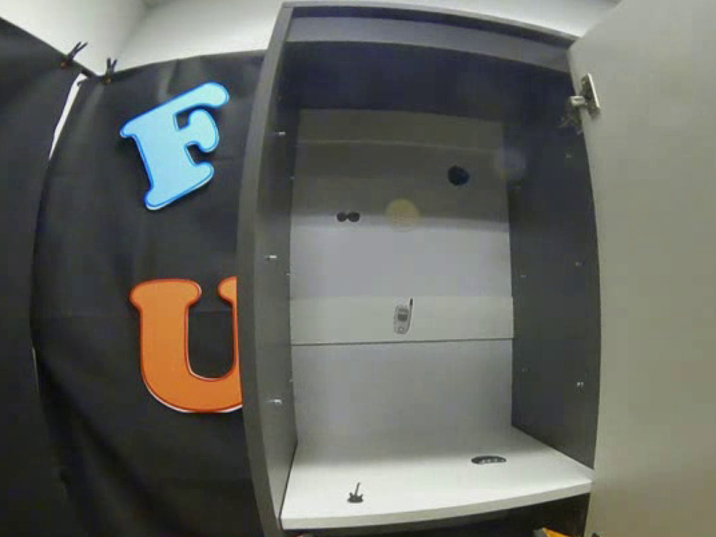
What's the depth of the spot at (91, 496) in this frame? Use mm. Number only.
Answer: 693
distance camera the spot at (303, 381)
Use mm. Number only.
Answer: 605
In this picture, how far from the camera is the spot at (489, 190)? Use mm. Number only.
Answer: 686
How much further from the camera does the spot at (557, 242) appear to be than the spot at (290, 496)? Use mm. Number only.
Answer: 144
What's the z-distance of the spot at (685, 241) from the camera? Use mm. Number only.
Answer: 273
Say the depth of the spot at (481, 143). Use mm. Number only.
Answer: 701
